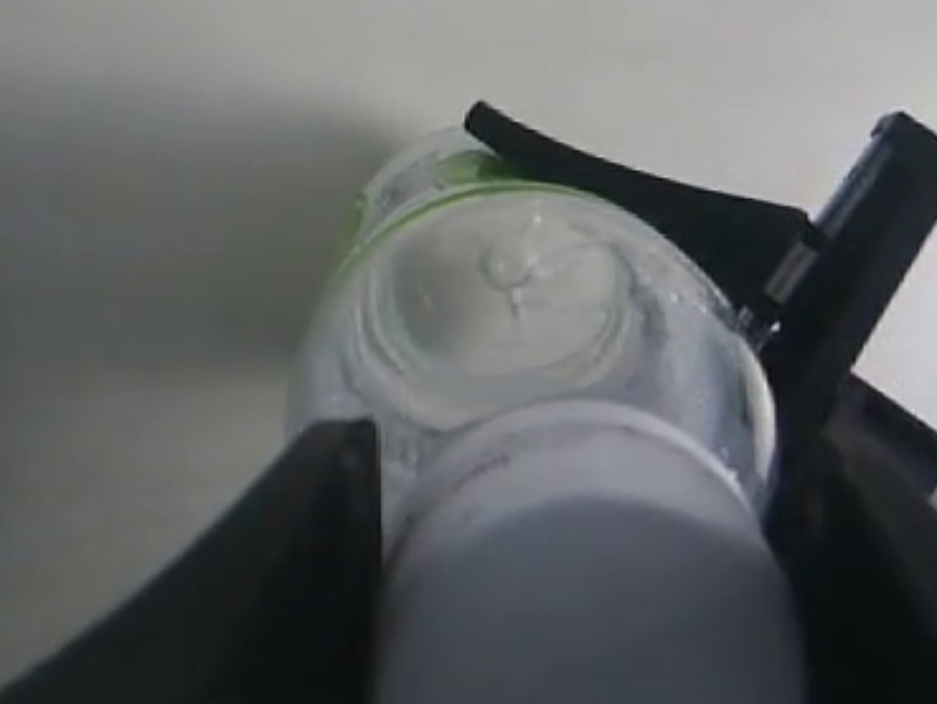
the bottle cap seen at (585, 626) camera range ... 93 mm
